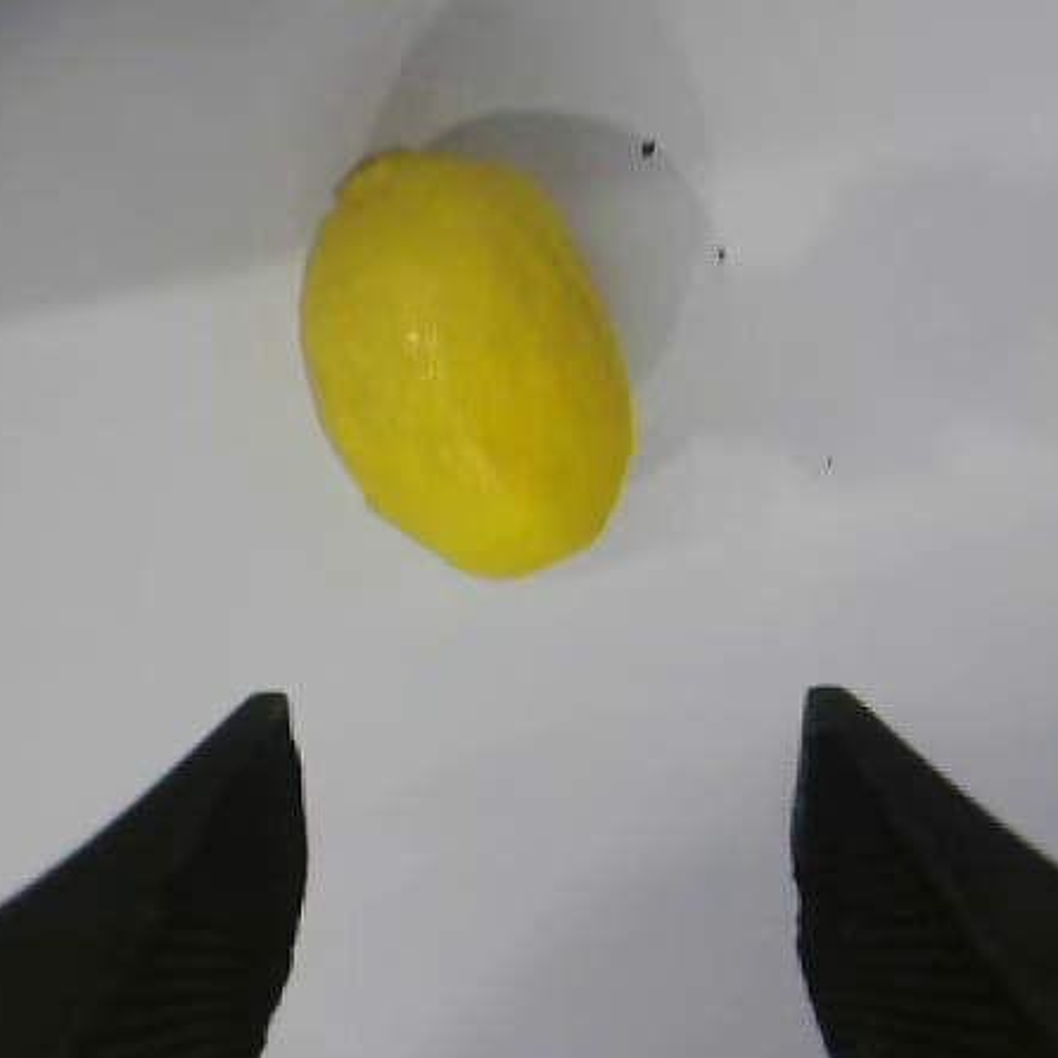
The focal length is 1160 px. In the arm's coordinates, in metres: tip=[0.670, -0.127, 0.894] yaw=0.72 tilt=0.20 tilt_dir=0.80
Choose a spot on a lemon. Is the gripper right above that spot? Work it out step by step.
Lemon: pixel (466, 368)
Spot straight below the gripper: (453, 524)
Offset right in the image ≈ 0.003 m
Offset up in the image ≈ 0.024 m
Image right, in the arm's axes = (cos(yaw), sin(yaw)) = (cos(0.72), sin(0.72)) = (0.752, 0.659)
Image up, in the arm's axes = (-sin(yaw), cos(yaw)) = (-0.659, 0.752)
Move = offset right × image right + offset up × image up = 0.003 × (0.752, 0.659) + 0.024 × (-0.659, 0.752) = (-0.014, 0.020) m
Target = tip + move = (0.670, -0.127) + (-0.014, 0.020) = (0.656, -0.107) m
Length of the move = √((-0.014)² + 0.020²) = 0.024 m
Lined up (within 0.02 m)? 0.024 ≥ 0.02, so no
